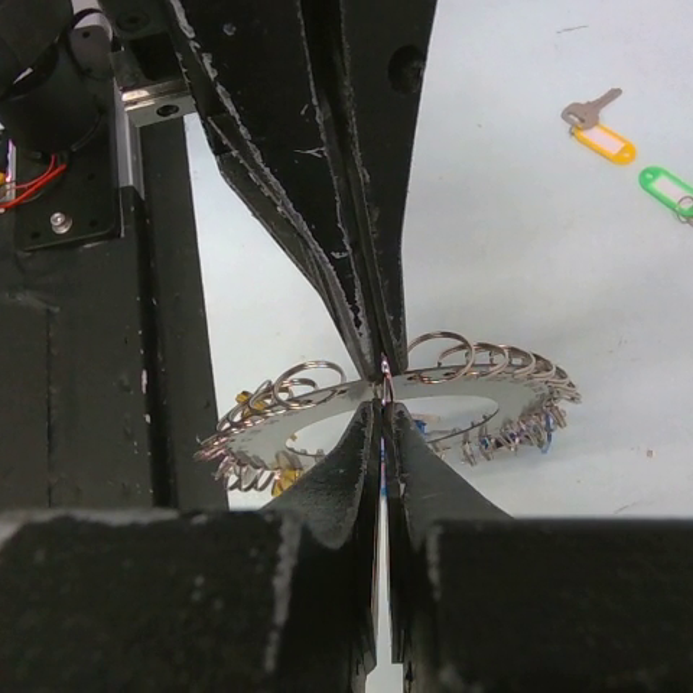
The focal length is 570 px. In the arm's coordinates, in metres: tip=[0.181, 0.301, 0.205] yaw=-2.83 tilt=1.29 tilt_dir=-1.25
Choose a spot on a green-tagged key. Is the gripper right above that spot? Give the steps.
Green-tagged key: pixel (679, 194)
Spot straight below the gripper: (392, 510)
Offset right in the image ≈ 0.201 m
Offset up in the image ≈ 0.212 m
Image right, in the arm's axes = (cos(yaw), sin(yaw)) = (cos(-2.83), sin(-2.83)) = (-0.952, -0.307)
Image up, in the arm's axes = (-sin(yaw), cos(yaw)) = (0.307, -0.952)
Move = offset right · image right + offset up · image up = 0.201 · (-0.952, -0.307) + 0.212 · (0.307, -0.952) = (-0.126, -0.264) m
New position = tip + move = (0.181, 0.301) + (-0.126, -0.264) = (0.055, 0.037) m
Distance to move = √((-0.126)² + (-0.264)²) = 0.293 m
Lined up (within 0.02 m)? 0.293 ≥ 0.02, so no
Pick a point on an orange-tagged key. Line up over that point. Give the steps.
Orange-tagged key: pixel (598, 133)
Spot straight below the gripper: (392, 510)
Offset right in the image ≈ 0.152 m
Offset up in the image ≈ 0.265 m
Image right, in the arm's axes = (cos(yaw), sin(yaw)) = (cos(-2.83), sin(-2.83)) = (-0.952, -0.307)
Image up, in the arm's axes = (-sin(yaw), cos(yaw)) = (0.307, -0.952)
Move = offset right · image right + offset up · image up = 0.152 · (-0.952, -0.307) + 0.265 · (0.307, -0.952) = (-0.063, -0.299) m
New position = tip + move = (0.181, 0.301) + (-0.063, -0.299) = (0.118, 0.002) m
Distance to move = √((-0.063)² + (-0.299)²) = 0.306 m
Already lined up (within 0.02 m)? 0.306 ≥ 0.02, so no
